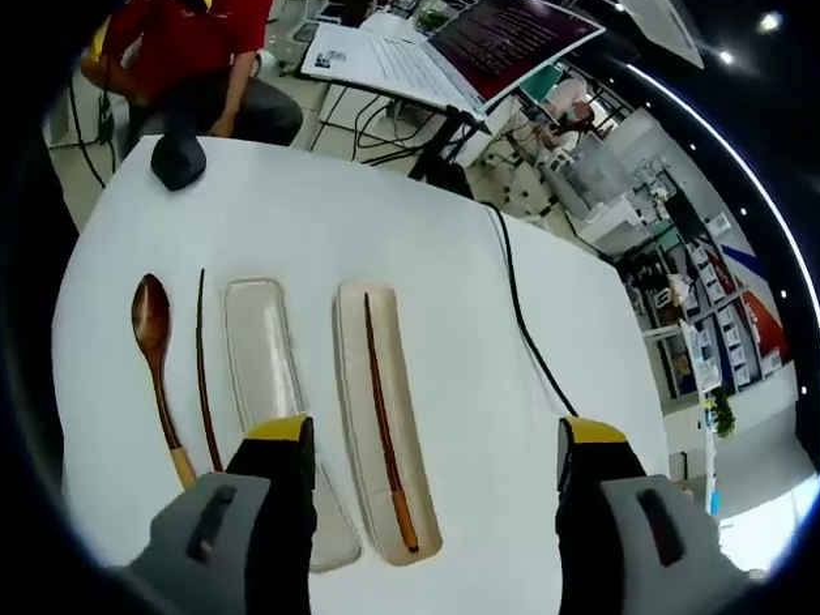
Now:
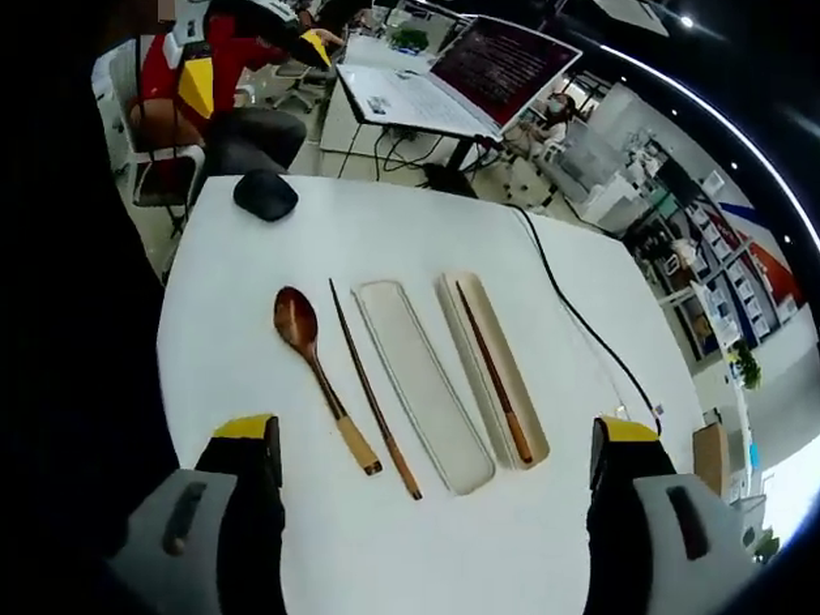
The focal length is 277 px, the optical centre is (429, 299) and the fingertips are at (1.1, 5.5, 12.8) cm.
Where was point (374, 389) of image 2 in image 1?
[212, 416]
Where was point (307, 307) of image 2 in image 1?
[163, 302]
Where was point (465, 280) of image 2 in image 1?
[378, 293]
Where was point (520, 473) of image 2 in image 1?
[395, 567]
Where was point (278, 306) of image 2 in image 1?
[137, 296]
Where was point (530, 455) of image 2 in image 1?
[417, 543]
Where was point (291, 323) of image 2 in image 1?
[142, 320]
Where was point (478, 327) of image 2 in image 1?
[377, 359]
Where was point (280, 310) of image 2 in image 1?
[137, 301]
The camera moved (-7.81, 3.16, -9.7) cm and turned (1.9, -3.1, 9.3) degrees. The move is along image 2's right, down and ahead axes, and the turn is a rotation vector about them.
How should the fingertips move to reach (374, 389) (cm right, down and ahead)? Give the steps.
In image 1: (212, 416)
Lens distortion: too large to triangulate
Depth by eye ≈ 23.8 cm
Right of the camera ≈ -5.0 cm
Down from the camera ≈ 8.2 cm
Offset = (right, down, depth) - fingertips = (-5.0, 8.2, 23.8) - (1.1, 5.5, 12.8) = (-6.1, 2.7, 11.0) cm
Would the fingertips close on that exact spot? no
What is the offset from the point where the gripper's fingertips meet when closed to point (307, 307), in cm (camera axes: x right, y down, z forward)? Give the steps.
In image 1: (163, 302)
Lens distortion: too large to triangulate
Depth by eye ≈ 24.3 cm
Right of the camera ≈ -11.5 cm
Down from the camera ≈ 0.8 cm
Offset = (right, down, depth) - fingertips = (-11.5, 0.8, 24.3) - (1.1, 5.5, 12.8) = (-12.6, -4.7, 11.5) cm
Would the fingertips close on that exact spot? no
